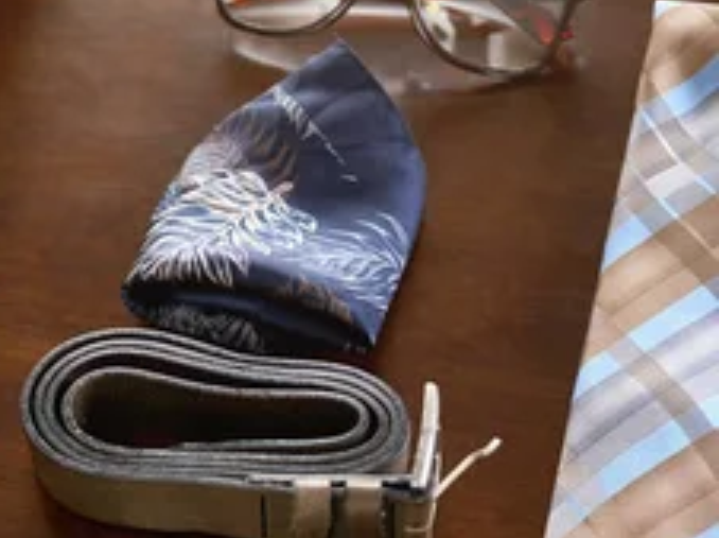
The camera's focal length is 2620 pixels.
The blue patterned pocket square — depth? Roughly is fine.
The depth is 34 inches.
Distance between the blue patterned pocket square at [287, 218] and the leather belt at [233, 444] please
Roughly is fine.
Around 4 inches, point to point.
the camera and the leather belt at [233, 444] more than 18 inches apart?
Yes.
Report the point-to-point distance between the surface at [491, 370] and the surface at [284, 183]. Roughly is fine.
approx 4 inches
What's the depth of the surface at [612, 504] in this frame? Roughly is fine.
The depth is 32 inches.
